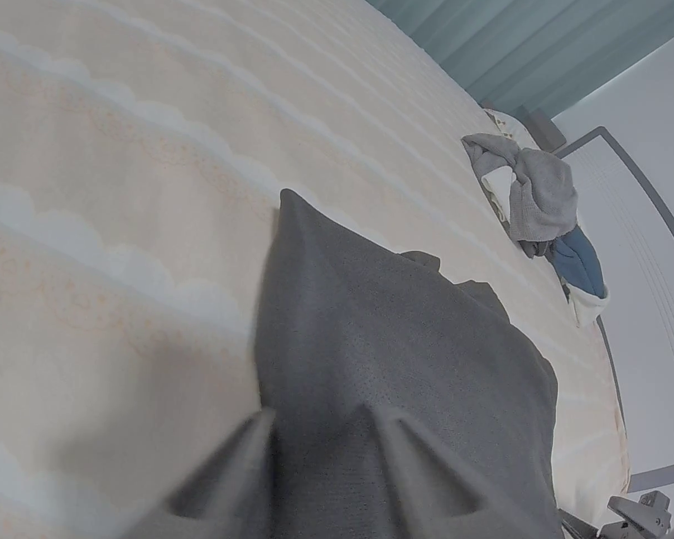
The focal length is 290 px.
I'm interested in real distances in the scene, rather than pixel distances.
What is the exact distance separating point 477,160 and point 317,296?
17.63 inches

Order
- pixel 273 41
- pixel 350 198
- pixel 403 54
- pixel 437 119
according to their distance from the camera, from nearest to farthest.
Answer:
pixel 350 198 → pixel 273 41 → pixel 437 119 → pixel 403 54

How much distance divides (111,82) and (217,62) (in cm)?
7.8

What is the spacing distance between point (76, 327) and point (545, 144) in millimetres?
1790

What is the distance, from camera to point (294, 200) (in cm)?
14.1

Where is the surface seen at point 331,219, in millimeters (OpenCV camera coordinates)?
(-3, -26, 151)

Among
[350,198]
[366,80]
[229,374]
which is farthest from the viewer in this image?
[366,80]

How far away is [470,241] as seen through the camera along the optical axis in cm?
28.6

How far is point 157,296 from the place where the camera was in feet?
0.295

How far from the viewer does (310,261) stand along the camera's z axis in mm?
123

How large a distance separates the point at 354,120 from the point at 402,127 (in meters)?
0.097

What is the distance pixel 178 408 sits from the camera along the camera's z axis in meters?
0.080

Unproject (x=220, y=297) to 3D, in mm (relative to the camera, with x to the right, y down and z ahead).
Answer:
(-44, 11, 105)

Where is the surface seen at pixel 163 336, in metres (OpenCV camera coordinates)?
(-0.058, 0.023, 0.086)

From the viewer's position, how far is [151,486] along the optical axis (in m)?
0.064

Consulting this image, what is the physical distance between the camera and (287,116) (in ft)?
0.588

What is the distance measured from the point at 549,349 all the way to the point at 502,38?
149.6 cm

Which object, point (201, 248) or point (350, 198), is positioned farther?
point (350, 198)

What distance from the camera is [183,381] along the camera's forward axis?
84 mm

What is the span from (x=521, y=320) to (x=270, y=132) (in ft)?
1.065

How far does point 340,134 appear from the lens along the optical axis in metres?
0.210

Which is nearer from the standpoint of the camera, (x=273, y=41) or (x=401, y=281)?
(x=401, y=281)

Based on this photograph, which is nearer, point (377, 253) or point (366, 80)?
point (377, 253)
